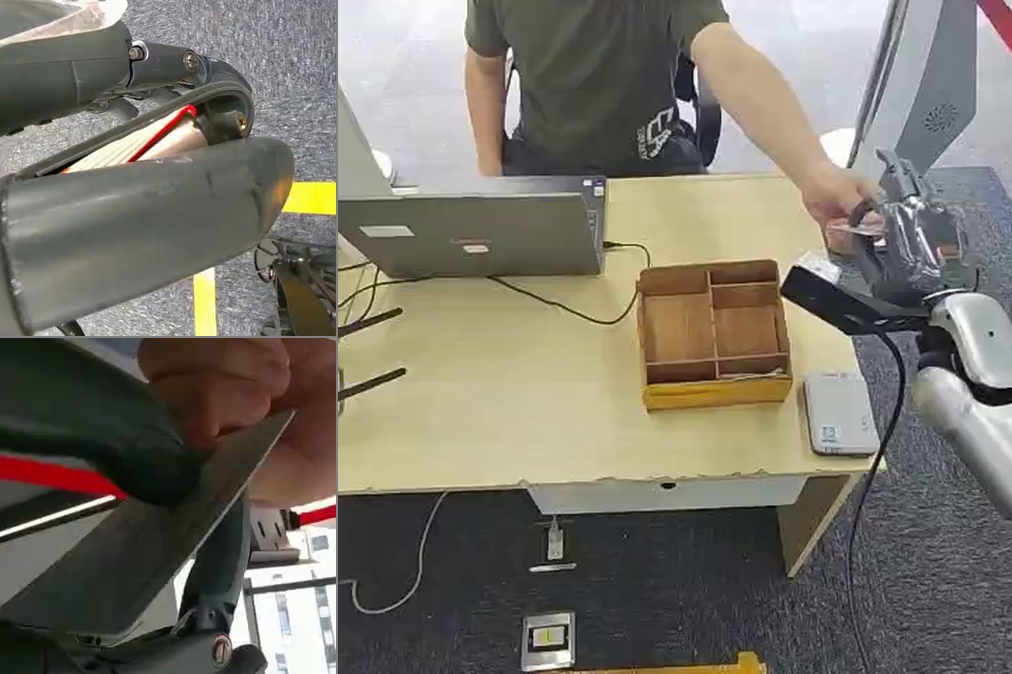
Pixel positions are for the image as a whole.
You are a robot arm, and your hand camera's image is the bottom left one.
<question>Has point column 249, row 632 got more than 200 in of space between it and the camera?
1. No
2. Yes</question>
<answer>1</answer>
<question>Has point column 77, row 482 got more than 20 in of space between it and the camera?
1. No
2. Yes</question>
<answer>2</answer>
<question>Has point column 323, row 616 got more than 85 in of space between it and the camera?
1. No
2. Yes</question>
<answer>2</answer>
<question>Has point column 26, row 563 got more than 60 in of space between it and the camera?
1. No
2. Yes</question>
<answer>2</answer>
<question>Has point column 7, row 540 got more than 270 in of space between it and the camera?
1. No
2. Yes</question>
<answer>1</answer>
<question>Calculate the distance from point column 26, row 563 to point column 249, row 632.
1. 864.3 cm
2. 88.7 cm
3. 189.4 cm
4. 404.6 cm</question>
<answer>3</answer>
